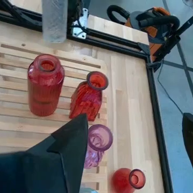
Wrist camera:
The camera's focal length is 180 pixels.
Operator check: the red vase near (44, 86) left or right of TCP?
Left
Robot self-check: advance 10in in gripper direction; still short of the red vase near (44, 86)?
No
